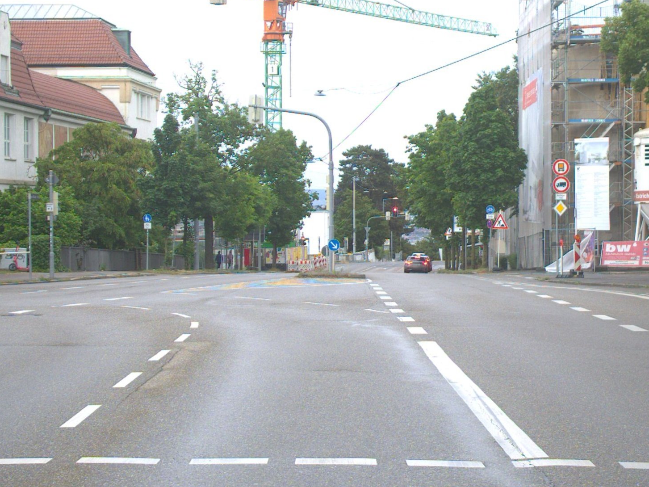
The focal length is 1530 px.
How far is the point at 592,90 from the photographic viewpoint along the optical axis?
77169 mm

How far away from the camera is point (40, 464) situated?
32.2ft

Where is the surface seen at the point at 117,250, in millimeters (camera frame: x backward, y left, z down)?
(-78557, 10614, 344)

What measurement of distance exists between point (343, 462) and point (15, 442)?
8.26 ft

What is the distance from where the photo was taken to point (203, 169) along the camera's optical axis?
260 ft

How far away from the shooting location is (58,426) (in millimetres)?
11765

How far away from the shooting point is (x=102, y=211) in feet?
261

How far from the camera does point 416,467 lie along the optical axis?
9717mm

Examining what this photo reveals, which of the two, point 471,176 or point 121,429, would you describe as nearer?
point 121,429

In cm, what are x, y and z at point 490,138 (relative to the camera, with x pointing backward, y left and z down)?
(-7641, -830, -522)

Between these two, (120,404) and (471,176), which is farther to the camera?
(471,176)

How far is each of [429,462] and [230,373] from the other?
6111 millimetres

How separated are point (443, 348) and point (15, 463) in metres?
10.4

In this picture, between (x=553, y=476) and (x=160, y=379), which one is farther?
(x=160, y=379)

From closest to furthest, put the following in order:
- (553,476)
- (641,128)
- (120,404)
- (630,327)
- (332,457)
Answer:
(553,476) < (332,457) < (120,404) < (630,327) < (641,128)

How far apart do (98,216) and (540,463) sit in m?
70.2

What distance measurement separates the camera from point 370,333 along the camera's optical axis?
2236cm

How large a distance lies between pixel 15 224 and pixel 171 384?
5501cm

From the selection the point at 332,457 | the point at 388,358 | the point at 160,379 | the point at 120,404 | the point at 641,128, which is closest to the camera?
the point at 332,457

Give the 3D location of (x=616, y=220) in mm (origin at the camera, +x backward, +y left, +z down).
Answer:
(-71486, -13670, -1059)

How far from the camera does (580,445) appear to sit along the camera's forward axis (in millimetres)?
10815

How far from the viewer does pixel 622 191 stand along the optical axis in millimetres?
71220

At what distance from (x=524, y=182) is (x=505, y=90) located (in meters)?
4.69
